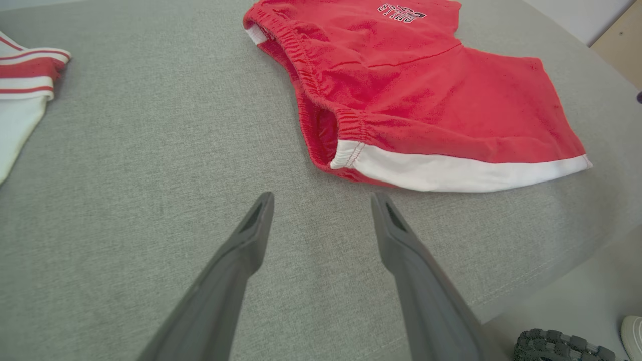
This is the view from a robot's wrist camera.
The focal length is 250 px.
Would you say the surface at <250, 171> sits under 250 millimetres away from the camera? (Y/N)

Y

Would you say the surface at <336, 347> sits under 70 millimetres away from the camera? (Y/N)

N

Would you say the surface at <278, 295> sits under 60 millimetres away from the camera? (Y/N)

N

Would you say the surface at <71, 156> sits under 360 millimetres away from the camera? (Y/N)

Y

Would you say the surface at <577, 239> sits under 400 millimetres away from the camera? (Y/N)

Y

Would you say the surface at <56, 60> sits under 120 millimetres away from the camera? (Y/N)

N

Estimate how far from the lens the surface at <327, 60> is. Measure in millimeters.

199 millimetres, roughly.

